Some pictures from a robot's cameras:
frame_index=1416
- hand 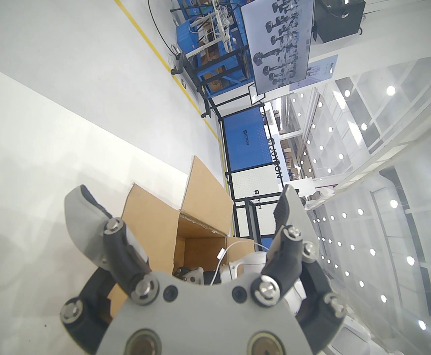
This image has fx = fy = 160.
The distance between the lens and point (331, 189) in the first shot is four hundred forty-two centimetres.
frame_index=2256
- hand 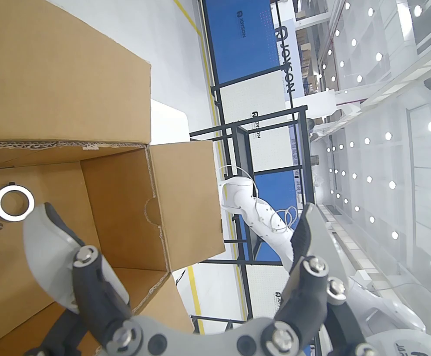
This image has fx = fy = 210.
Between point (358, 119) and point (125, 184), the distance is six hundred thirty-one centimetres.
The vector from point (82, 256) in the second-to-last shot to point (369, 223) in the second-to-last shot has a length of five hundred seventy-four centimetres.
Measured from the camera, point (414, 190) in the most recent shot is three hundred ninety-six centimetres away.
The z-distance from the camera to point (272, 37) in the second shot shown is two hundred eighty-nine centimetres.
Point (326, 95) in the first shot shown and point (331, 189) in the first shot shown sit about two hundred fifty-six centimetres from each other.
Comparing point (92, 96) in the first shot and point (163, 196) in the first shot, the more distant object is point (92, 96) in the first shot.
